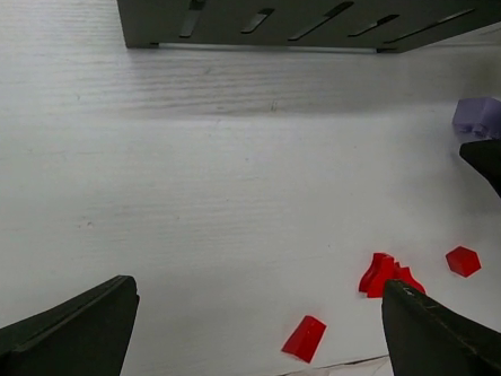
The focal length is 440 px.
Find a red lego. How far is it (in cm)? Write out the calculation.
Pixel: (463, 261)
Endpoints: (450, 269), (476, 253)
Size in pixels = √((476 − 450)² + (269 − 253)²) = 31 px
Real size ≈ 2.4 cm
Distance = focal length × real size ÷ size in pixels = 440 × 2.4 ÷ 31 = 34.1 cm
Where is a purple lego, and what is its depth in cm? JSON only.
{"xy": [485, 117], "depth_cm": 31.4}
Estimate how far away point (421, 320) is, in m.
0.110
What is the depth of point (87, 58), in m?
0.263
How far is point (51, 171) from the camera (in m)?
0.271
